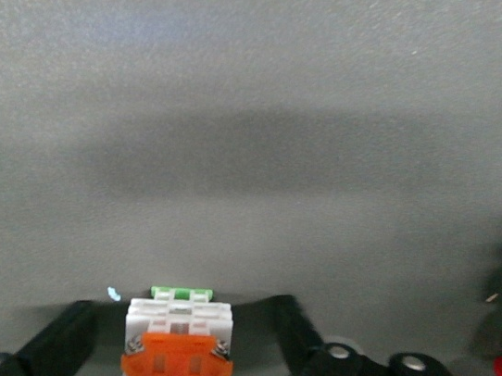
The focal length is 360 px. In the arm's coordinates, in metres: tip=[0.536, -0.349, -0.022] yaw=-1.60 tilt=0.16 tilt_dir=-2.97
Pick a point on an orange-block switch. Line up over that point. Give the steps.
Orange-block switch: at (169, 359)
Going straight down, the gripper lands at: (185, 322)
Gap right in the image ~ -0.003 m
Gap up in the image ~ 0.017 m, after correcting for the viewing angle (in raw pixels, the point is below the landing spot)
Image right, in the arm's axes = (cos(yaw), sin(yaw)) = (cos(-1.60), sin(-1.60)) = (-0.029, -1.000)
Image up, in the arm's axes = (-sin(yaw), cos(yaw)) = (1.000, -0.029)
Move = gap right * image right + gap up * image up = -0.003 * (-0.029, -1.000) + 0.017 * (1.000, -0.029) = (0.017, 0.003) m
Target = tip + move = (0.536, -0.349) + (0.017, 0.003) = (0.553, -0.346) m
Distance to move = sqrt(0.017**2 + 0.003**2) = 0.017 m
Lined up before the move (within 0.02 m)? 0.017 < 0.02, so yes
